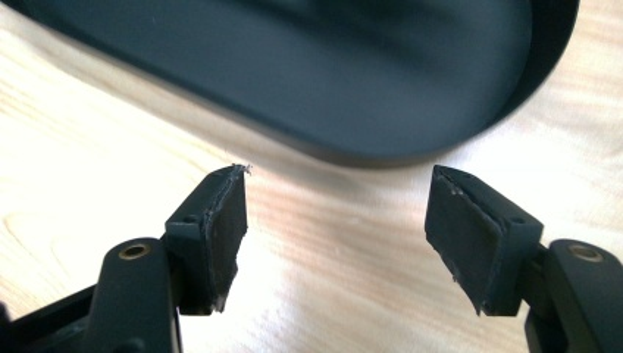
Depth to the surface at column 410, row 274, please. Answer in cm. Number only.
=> 14.1
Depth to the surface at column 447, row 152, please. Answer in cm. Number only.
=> 14.7
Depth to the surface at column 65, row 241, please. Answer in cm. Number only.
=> 15.7
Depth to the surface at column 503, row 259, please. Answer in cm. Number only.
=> 7.0
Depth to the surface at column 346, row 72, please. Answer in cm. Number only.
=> 15.6
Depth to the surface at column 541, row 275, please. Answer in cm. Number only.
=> 6.7
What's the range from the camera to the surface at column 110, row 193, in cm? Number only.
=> 15.9
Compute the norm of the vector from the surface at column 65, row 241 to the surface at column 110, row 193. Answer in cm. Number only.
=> 3.2
